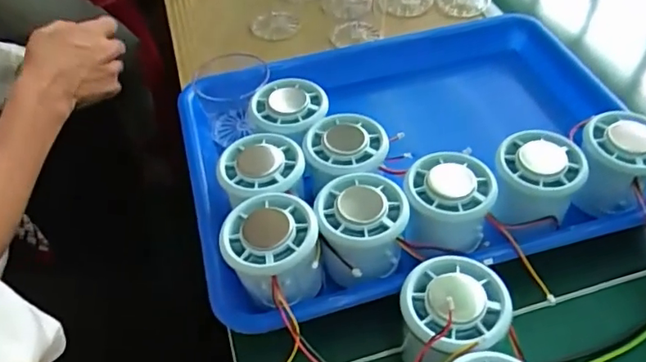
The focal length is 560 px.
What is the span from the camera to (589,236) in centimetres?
34.7

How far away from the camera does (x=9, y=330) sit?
0.286 meters

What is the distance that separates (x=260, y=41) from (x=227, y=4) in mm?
78

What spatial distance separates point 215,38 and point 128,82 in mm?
696

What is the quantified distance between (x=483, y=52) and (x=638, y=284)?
253 mm

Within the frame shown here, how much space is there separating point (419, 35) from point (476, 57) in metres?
0.060

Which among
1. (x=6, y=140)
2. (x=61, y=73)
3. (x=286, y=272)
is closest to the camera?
(x=286, y=272)

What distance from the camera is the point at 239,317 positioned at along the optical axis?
12.73 inches

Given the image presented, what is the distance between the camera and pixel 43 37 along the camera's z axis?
1.680 feet

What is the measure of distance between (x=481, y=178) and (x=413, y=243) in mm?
61

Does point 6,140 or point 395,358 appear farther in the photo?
point 6,140

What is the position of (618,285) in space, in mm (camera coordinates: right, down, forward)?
(192, 68, 355)

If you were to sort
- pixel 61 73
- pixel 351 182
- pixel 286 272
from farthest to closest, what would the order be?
pixel 61 73 > pixel 351 182 > pixel 286 272

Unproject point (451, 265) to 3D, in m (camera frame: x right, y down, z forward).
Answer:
(0.071, 0.047, 0.304)

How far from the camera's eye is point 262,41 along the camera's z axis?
0.568 meters

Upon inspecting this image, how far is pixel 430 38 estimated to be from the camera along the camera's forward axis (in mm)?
505

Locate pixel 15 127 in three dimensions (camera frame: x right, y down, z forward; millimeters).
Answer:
(-283, -49, 528)

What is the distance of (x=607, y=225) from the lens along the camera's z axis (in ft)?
1.149

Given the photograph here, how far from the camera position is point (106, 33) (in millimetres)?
554

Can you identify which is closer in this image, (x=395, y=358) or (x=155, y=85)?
(x=395, y=358)

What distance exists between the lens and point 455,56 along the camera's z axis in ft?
1.687

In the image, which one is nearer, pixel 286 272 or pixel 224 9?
pixel 286 272

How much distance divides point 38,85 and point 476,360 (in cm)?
43.0
